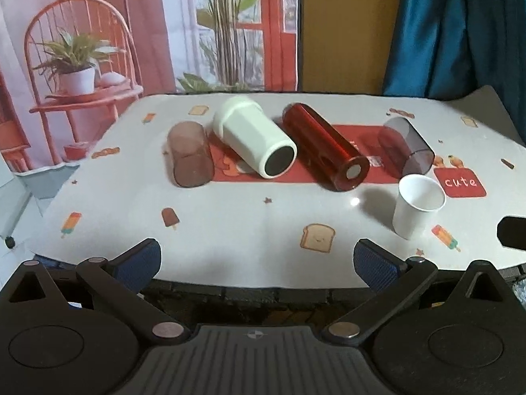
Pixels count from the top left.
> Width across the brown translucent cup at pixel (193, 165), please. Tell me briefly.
Maybe 2.3 inches.
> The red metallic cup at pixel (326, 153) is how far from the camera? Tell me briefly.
I'd say 17.3 inches.
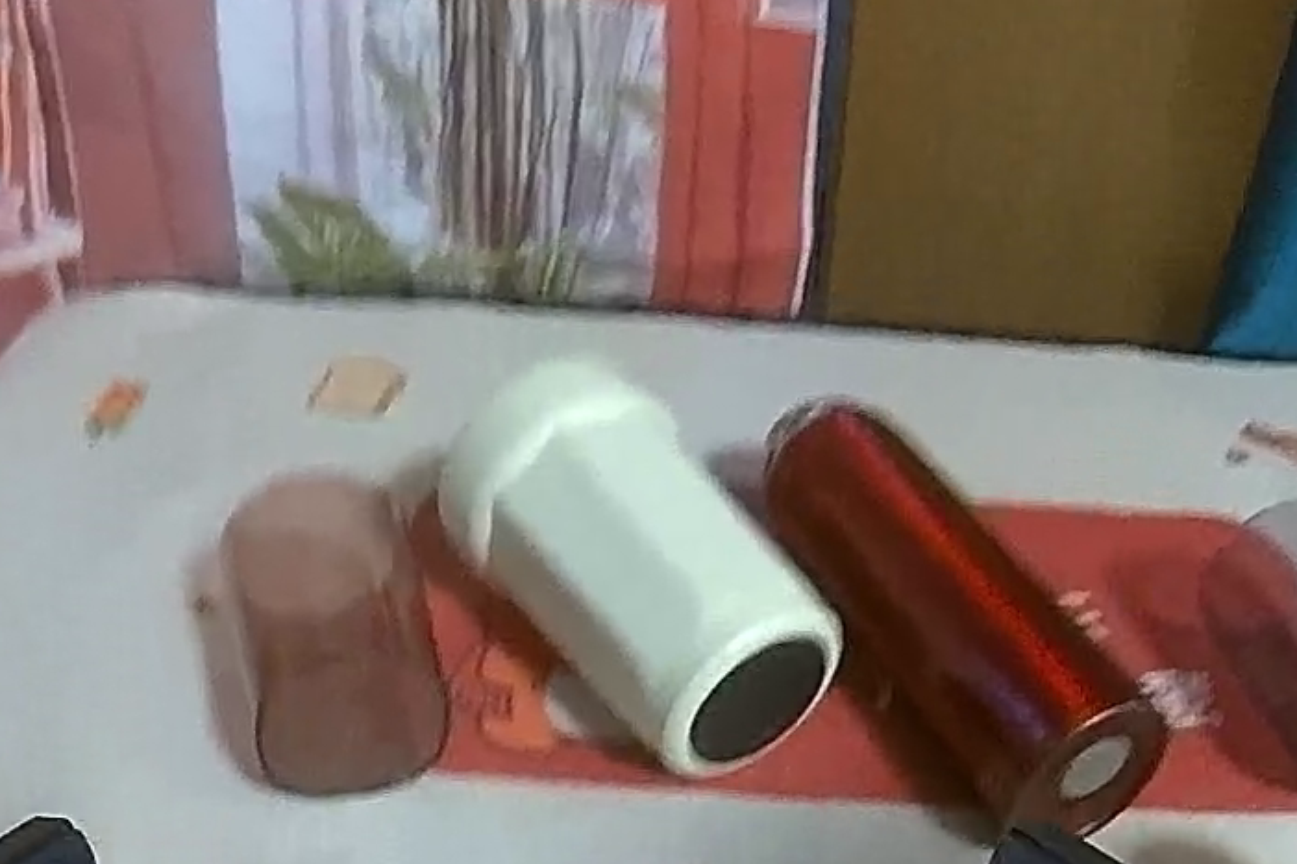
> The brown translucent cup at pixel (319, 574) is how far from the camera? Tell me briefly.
I'd say 17.5 inches.
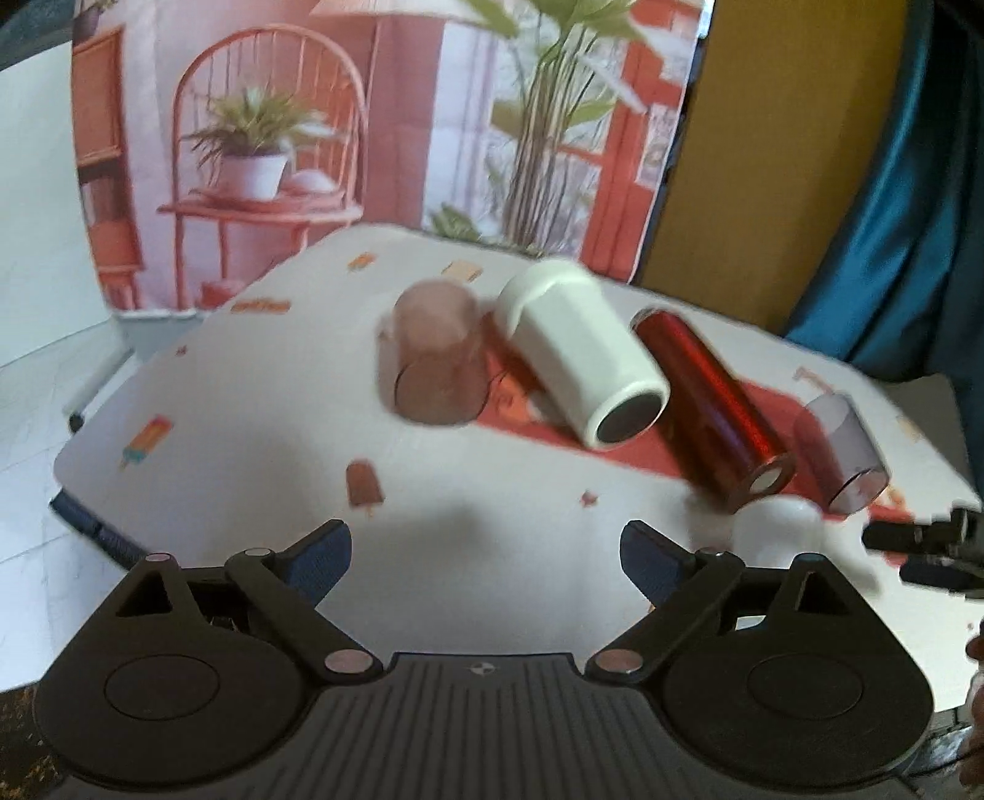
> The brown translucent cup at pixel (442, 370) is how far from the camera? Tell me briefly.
I'd say 11.4 inches.
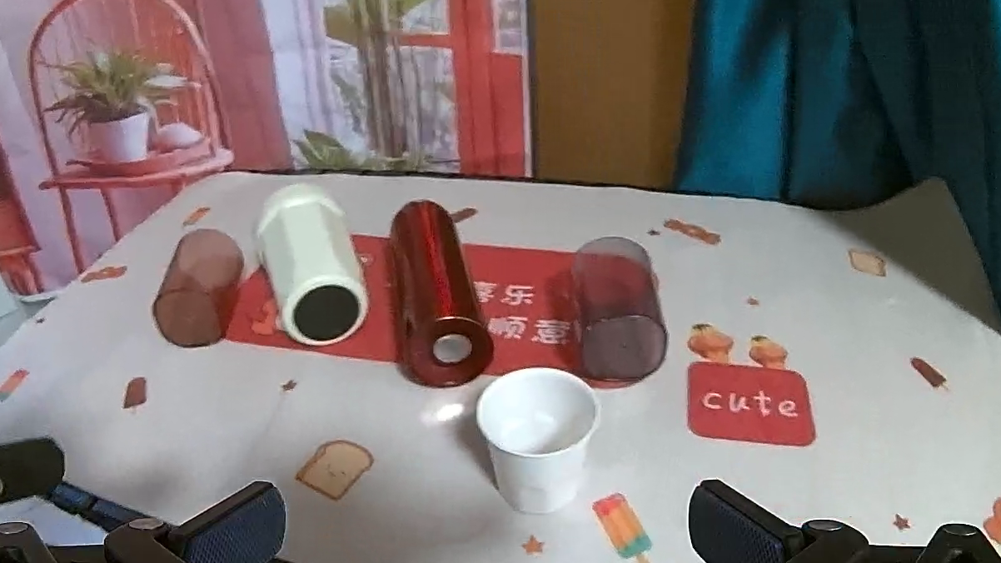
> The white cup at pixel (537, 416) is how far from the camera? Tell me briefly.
I'd say 14.5 inches.
